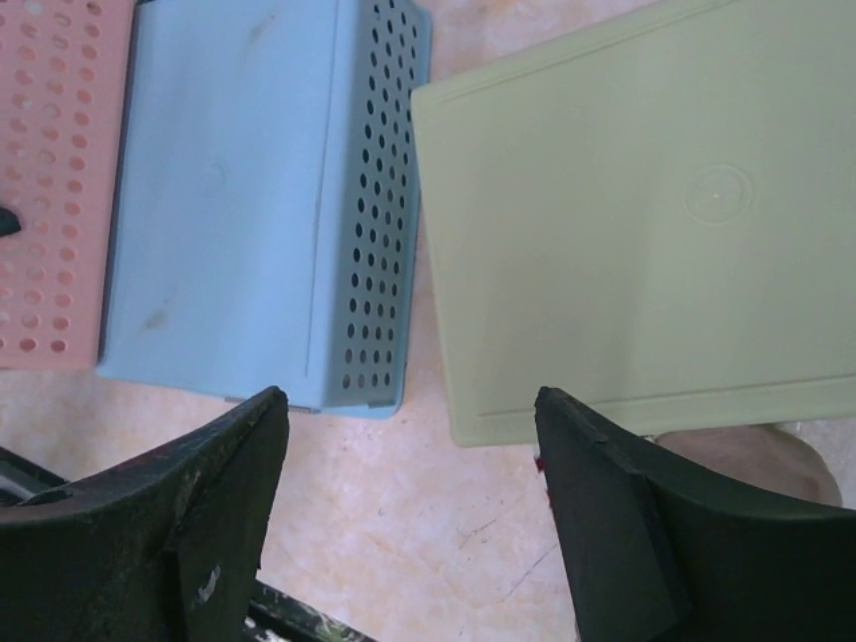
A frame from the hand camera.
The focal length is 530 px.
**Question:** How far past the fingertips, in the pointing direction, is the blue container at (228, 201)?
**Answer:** ~18.3 cm.

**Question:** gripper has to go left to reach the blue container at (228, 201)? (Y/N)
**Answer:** Y.

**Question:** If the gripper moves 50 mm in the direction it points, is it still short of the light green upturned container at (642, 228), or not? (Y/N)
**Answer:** Y.

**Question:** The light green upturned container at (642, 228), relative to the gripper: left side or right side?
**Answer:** Right.

